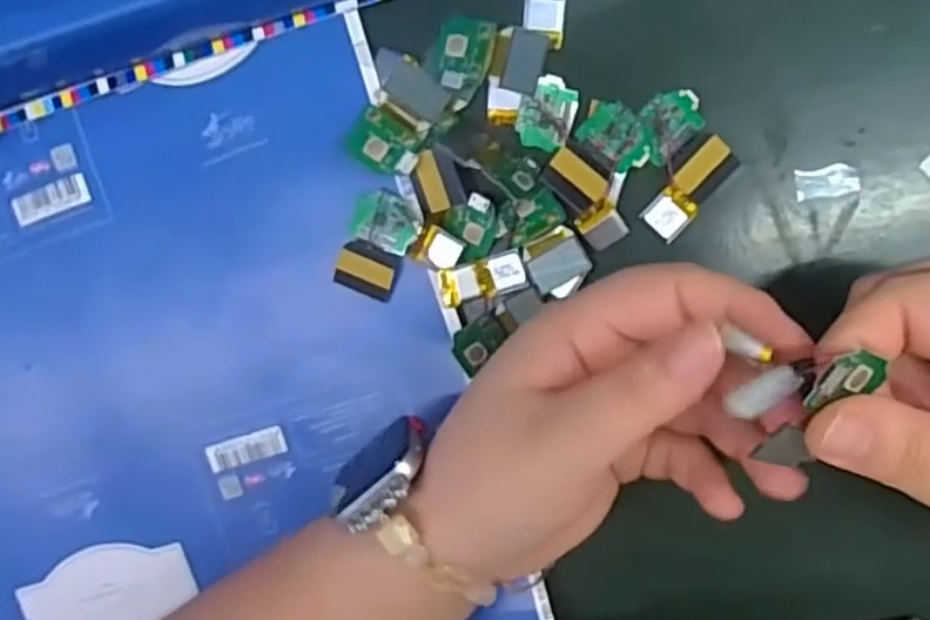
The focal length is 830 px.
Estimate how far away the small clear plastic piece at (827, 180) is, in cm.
28.8
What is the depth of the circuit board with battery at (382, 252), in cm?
30.3
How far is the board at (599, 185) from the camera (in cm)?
29.4
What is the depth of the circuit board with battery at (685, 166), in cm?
29.3
